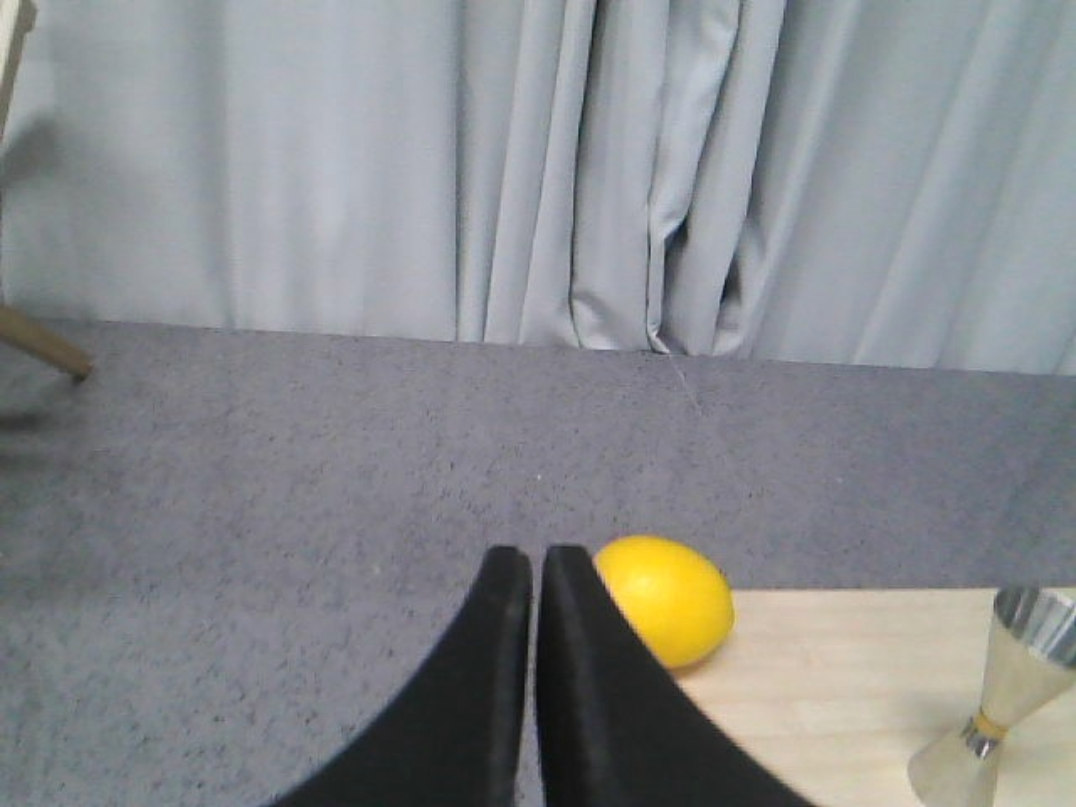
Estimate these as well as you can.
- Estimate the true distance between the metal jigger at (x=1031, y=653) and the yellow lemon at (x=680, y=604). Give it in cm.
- Approximately 15.3cm.
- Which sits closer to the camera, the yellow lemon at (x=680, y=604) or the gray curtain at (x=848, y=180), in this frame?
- The yellow lemon.
